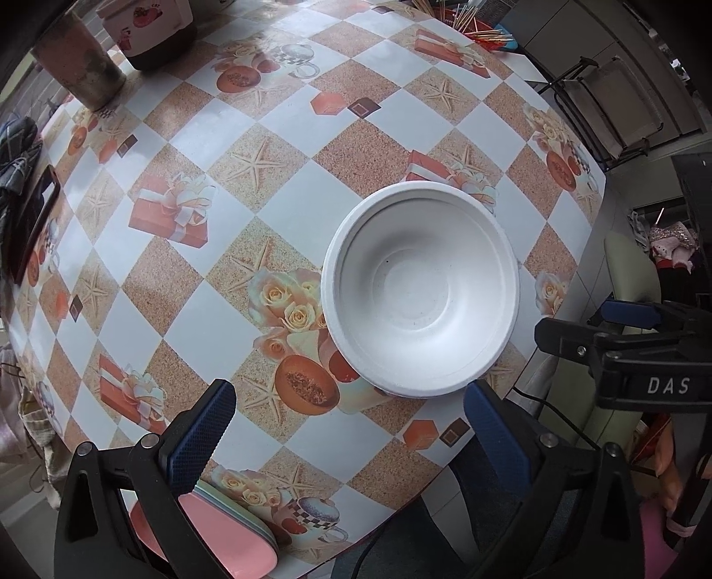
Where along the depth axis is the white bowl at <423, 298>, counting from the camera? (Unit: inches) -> 7.6 inches
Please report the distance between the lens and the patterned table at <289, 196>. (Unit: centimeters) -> 18.8 centimeters
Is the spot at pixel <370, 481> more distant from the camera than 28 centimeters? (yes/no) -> No
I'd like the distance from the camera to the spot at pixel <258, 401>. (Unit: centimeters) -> 18.7 centimeters
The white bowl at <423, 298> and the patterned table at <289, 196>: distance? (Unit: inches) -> 4.9 inches
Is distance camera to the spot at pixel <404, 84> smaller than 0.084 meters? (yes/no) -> No
